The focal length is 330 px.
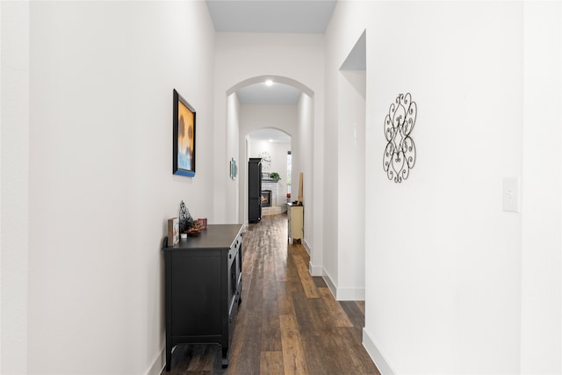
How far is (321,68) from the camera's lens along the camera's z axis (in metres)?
4.20

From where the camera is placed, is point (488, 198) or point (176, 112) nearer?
point (488, 198)

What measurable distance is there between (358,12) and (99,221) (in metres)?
2.52

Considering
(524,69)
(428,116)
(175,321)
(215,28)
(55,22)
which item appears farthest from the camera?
(215,28)

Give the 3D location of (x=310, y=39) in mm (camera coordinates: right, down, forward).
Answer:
(379, -1913, 4199)

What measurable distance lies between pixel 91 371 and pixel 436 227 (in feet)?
5.21

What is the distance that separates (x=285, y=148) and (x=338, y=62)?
10447 mm

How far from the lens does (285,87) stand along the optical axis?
21.2ft

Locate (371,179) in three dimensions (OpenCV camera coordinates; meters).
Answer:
(0.66, -0.06, 2.38)

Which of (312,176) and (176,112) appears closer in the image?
(176,112)

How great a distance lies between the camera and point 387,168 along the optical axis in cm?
206

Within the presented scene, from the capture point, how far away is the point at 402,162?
72.1 inches

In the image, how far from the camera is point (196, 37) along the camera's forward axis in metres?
3.09

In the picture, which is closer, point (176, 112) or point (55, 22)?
point (55, 22)

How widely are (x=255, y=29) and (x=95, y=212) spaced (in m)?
3.44

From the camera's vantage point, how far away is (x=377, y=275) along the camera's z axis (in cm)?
222

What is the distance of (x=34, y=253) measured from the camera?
1.03 metres

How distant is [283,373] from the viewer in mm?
2037

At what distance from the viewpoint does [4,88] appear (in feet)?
2.50

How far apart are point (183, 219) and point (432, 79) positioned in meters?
1.97

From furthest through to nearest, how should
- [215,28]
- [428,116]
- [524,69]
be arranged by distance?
[215,28], [428,116], [524,69]

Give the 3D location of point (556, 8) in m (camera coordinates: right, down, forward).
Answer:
(0.72, -0.47, 0.85)

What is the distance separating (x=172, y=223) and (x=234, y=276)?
0.84 m
